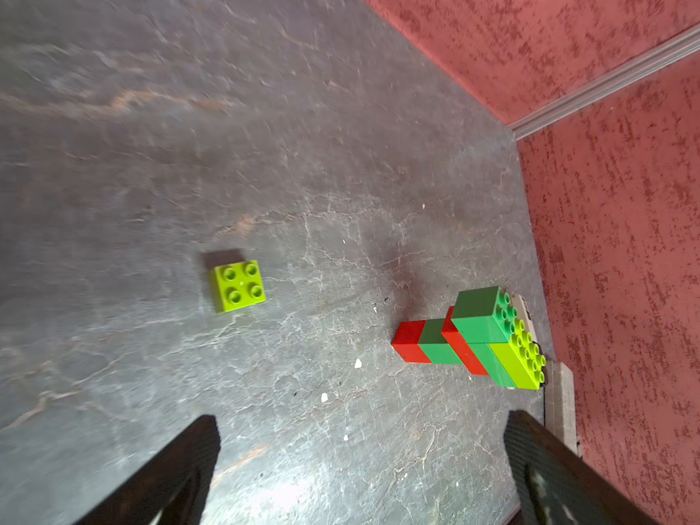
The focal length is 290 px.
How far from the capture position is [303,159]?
30.9cm

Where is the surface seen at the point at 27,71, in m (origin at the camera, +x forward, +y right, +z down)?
(0.188, -0.196, -0.109)

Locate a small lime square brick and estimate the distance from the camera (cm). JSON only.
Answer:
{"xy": [238, 285], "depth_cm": 22.4}

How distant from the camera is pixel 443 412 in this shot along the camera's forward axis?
378 mm

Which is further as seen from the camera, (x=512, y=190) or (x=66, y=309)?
(x=512, y=190)

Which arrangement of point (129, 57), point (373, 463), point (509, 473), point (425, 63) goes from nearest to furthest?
1. point (129, 57)
2. point (373, 463)
3. point (509, 473)
4. point (425, 63)

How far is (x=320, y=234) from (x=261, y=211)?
0.063m

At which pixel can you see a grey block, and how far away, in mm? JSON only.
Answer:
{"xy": [560, 396], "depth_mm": 564}

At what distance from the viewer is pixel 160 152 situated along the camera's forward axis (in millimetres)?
226

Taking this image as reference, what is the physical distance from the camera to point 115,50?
0.220 metres

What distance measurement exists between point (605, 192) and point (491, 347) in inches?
25.54

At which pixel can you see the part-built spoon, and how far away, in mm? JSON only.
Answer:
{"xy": [472, 342], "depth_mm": 261}

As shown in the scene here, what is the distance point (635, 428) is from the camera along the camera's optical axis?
590 mm

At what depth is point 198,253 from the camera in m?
0.230

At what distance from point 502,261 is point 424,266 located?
264 millimetres

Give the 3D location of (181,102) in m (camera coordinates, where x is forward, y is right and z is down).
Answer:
(0.242, -0.134, -0.120)

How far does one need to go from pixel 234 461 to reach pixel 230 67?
310 mm

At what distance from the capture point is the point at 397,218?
39.0 centimetres

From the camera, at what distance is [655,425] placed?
0.568m

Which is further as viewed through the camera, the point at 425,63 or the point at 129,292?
the point at 425,63
